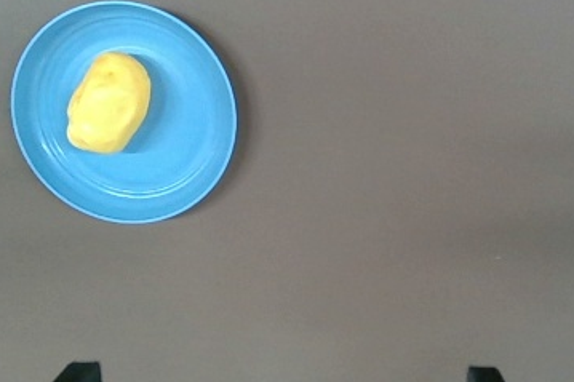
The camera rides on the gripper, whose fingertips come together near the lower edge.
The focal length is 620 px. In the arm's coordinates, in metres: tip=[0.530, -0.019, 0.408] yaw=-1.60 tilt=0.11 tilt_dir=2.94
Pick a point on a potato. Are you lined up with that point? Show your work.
Potato: at (109, 103)
Spot straight below the gripper: (323, 120)
Error right in the image ≈ -0.174 m
Error up in the image ≈ 0.025 m
Image right, in the arm's axes = (cos(yaw), sin(yaw)) = (cos(-1.60), sin(-1.60)) = (-0.029, -1.000)
Image up, in the arm's axes = (-sin(yaw), cos(yaw)) = (1.000, -0.029)
Move = error right × image right + error up × image up = -0.174 × (-0.029, -1.000) + 0.025 × (1.000, -0.029) = (0.030, 0.173) m
New position = tip + move = (0.530, -0.019) + (0.030, 0.173) = (0.560, 0.154) m
Length of the move = √(0.030² + 0.173²) = 0.176 m
Lined up (within 0.02 m)? 0.176 ≥ 0.02, so no
